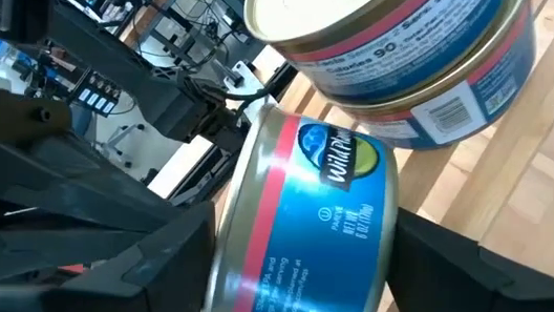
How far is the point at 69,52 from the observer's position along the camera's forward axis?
1.248 ft

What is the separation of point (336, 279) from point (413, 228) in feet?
0.079

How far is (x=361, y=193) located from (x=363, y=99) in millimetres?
47

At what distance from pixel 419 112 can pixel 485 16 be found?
36 millimetres

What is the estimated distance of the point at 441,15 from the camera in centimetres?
9.9

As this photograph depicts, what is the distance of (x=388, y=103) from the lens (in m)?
0.126

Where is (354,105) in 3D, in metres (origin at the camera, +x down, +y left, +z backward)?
(-0.020, -0.030, -0.134)

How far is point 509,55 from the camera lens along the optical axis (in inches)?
4.59

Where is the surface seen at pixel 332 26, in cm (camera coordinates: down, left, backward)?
(-3.7, -1.6, -10.0)

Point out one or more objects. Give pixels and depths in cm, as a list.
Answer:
- tilted blue tin [311,233]: 8.9 cm
- stacked tin [405,44]: 10.4 cm

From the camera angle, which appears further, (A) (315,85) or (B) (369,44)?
(A) (315,85)

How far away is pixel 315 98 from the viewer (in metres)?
0.221

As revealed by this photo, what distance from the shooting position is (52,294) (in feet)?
0.113

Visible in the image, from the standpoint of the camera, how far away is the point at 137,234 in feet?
0.337

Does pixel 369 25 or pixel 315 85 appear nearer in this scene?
pixel 369 25

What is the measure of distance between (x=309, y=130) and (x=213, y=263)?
0.153 ft

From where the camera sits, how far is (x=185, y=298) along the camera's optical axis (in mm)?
71

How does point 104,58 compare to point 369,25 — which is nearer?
point 369,25
